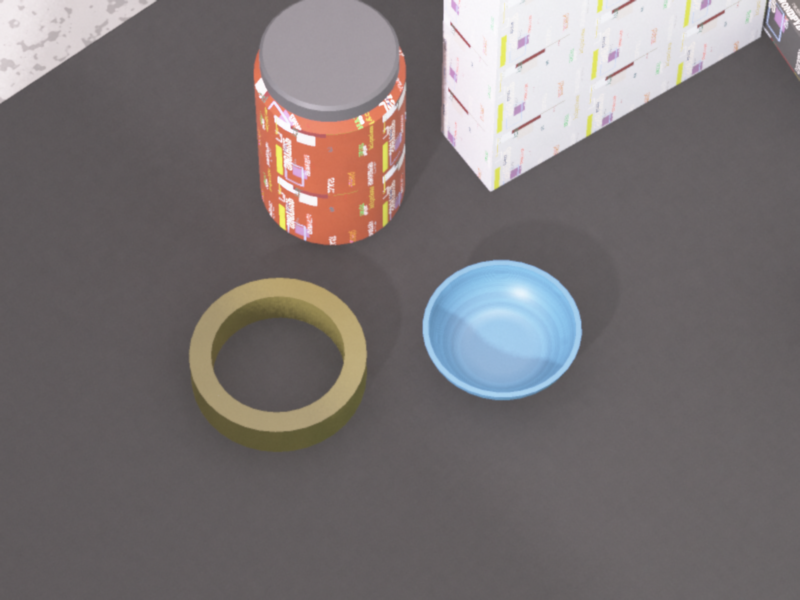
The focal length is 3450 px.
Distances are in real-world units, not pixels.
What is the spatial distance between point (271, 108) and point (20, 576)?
0.295m

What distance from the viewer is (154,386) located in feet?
6.474

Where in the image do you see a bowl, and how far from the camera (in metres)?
(502, 329), 1.989 metres

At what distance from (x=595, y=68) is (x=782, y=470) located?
25.8 cm

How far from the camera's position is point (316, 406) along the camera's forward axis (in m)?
1.939

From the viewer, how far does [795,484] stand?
6.372ft

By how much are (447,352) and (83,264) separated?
222mm

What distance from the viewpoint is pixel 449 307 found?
6.513 feet

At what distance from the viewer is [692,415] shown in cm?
196.5

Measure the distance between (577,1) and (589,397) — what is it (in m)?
0.227

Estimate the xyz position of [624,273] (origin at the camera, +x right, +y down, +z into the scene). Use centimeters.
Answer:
(13.1, -1.5, 201.3)

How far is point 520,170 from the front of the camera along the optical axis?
2.043m

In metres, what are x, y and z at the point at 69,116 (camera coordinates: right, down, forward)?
(-0.198, -0.110, 2.068)

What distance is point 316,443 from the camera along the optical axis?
195.4cm

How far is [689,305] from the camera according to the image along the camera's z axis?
6.568 ft
